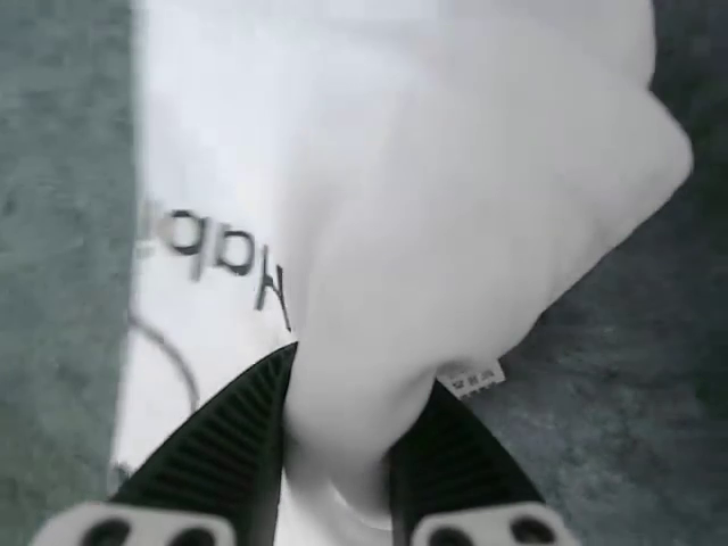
### Which is nearer to the camera, would you say: point [662, 497] or point [204, 488]? Return JSON.
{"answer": "point [204, 488]"}

### Find the real distance, not the image one, between point [18, 236] and point [201, 315]. Use centimetres. Return JSON.
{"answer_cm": 7.5}

### Which is at less depth: point [297, 425] or point [201, 315]? Return JSON.
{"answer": "point [297, 425]"}

### How far away does point [141, 325] sit from the point where this was shot? Use centimetres. Return JSON.
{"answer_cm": 19.2}

### Is point [168, 49] further away from the camera than point [18, 236]? Return JSON.
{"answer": false}

### Estimate the distance that separates point [141, 325] and point [662, 497]. Use centimetres. Return JSON.
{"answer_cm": 19.4}

